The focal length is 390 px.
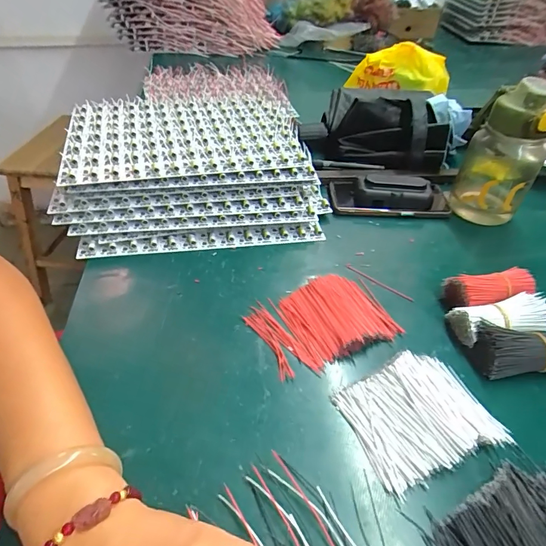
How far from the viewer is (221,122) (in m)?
0.568

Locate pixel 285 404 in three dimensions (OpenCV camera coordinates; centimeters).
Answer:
(1.0, 10.9, 32.5)

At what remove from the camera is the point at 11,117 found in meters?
1.325

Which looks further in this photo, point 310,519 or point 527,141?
point 527,141

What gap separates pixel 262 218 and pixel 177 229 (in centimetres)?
10.4

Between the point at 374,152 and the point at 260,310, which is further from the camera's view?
the point at 374,152

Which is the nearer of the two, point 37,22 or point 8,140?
point 37,22

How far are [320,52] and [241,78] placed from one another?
27.7cm

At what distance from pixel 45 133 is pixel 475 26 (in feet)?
3.858

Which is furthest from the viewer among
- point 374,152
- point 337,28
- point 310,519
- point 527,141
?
point 337,28

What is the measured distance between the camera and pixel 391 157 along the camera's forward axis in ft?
1.917

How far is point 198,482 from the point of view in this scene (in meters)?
0.275

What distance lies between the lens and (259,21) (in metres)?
1.040

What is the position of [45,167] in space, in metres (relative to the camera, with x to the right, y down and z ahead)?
(-0.578, -0.268, 0.991)

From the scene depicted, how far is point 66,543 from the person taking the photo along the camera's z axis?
197mm

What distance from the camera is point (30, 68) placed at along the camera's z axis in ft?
4.009

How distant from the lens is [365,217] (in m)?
0.524

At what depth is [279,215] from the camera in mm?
483

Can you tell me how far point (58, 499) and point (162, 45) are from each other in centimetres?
108.0

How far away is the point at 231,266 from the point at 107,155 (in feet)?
0.690

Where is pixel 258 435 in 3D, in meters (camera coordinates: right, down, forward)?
(-0.011, 0.126, 0.303)

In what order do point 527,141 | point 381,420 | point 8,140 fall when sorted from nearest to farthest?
point 381,420 < point 527,141 < point 8,140
